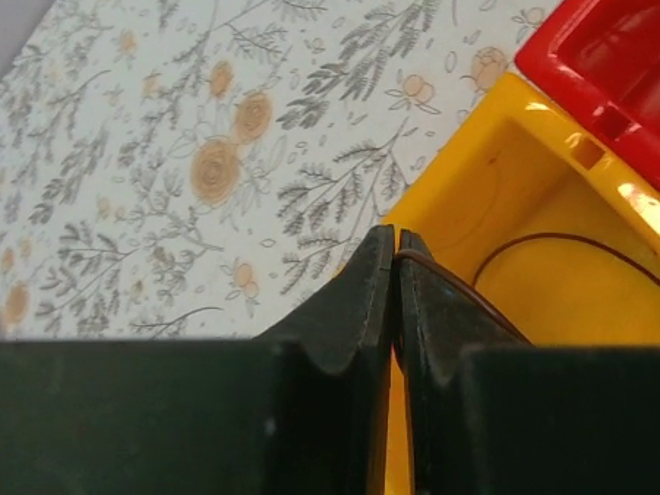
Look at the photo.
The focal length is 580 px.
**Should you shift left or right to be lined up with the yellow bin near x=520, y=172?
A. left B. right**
B. right

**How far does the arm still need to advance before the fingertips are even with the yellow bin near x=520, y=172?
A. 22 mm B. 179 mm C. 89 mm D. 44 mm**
D. 44 mm

